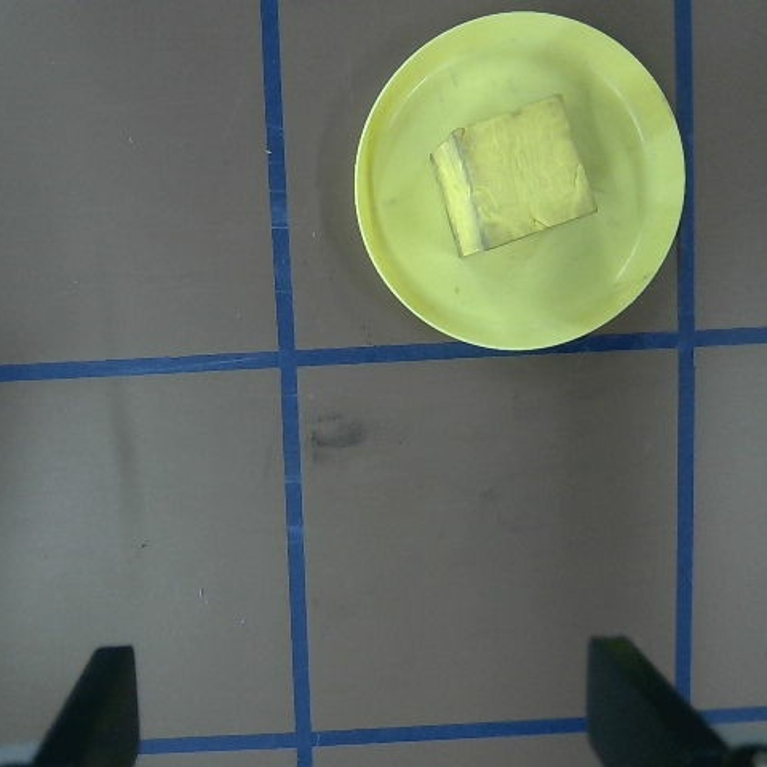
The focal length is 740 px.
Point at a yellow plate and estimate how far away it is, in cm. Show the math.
Pixel: (537, 291)
Opposite edges: (355, 181), (683, 181)
Apparent size = 683 - 355 = 328 px
Actual size ~ 18.6 cm
Distance = focal length * actual size / apparent size = 740 * 18.6 / 328 = 42.0 cm
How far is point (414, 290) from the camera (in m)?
0.430
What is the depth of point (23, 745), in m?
0.463
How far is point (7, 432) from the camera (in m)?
0.442
